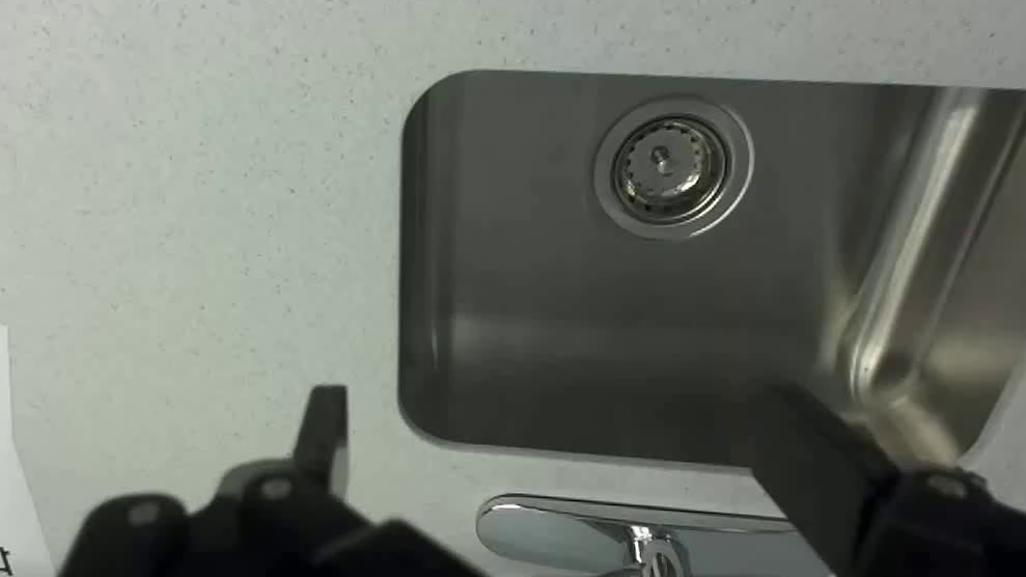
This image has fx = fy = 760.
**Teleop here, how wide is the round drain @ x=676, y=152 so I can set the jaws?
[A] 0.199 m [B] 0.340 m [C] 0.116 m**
[C]

